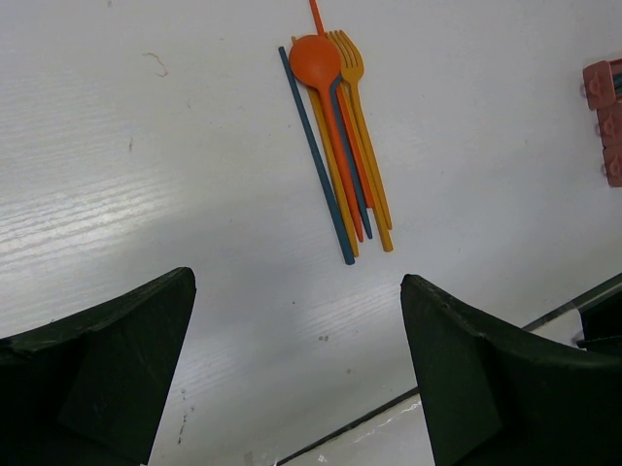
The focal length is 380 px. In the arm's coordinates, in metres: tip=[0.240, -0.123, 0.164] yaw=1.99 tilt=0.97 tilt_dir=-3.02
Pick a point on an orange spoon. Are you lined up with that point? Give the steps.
Orange spoon: pixel (314, 61)
Where the gripper would land if lowered straight down: (224, 262)
Error right in the picture ≈ 0.063 m
Error up in the picture ≈ 0.159 m
Picture right, in the arm's axes = (cos(yaw), sin(yaw)) = (cos(1.99), sin(1.99)) = (-0.407, 0.913)
Picture up, in the arm's axes = (-sin(yaw), cos(yaw)) = (-0.913, -0.407)
Move = error right × picture right + error up × picture up = 0.063 × (-0.407, 0.913) + 0.159 × (-0.913, -0.407) = (-0.171, -0.007) m
Target = tip + move = (0.240, -0.123) + (-0.171, -0.007) = (0.069, -0.130) m
Length of the move = √((-0.171)² + (-0.007)²) = 0.171 m
Lined up (within 0.02 m)? 0.171 ≥ 0.02, so no
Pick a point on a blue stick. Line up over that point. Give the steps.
Blue stick: pixel (312, 146)
Where the gripper would land if lowered straight down: (224, 262)
Error right in the picture ≈ 0.069 m
Error up in the picture ≈ 0.096 m
Picture right, in the arm's axes = (cos(yaw), sin(yaw)) = (cos(1.99), sin(1.99)) = (-0.407, 0.913)
Picture up, in the arm's axes = (-sin(yaw), cos(yaw)) = (-0.913, -0.407)
Move = error right × picture right + error up × picture up = 0.069 × (-0.407, 0.913) + 0.096 × (-0.913, -0.407) = (-0.116, 0.024) m
Target = tip + move = (0.240, -0.123) + (-0.116, 0.024) = (0.124, -0.099) m
Length of the move = √((-0.116)² + 0.024²) = 0.118 m
Lined up to begin with (within 0.02 m)? 0.118 ≥ 0.02, so no
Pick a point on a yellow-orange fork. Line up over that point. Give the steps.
Yellow-orange fork: pixel (348, 49)
Where the gripper would land if lowered straight down: (224, 262)
Error right in the picture ≈ 0.096 m
Error up in the picture ≈ 0.178 m
Picture right, in the arm's axes = (cos(yaw), sin(yaw)) = (cos(1.99), sin(1.99)) = (-0.407, 0.913)
Picture up, in the arm's axes = (-sin(yaw), cos(yaw)) = (-0.913, -0.407)
Move = error right × picture right + error up × picture up = 0.096 × (-0.407, 0.913) + 0.178 × (-0.913, -0.407) = (-0.202, 0.015) m
Target = tip + move = (0.240, -0.123) + (-0.202, 0.015) = (0.038, -0.108) m
Length of the move = √((-0.202)² + 0.015²) = 0.203 m
Lined up to begin with (within 0.02 m)? 0.203 ≥ 0.02, so no
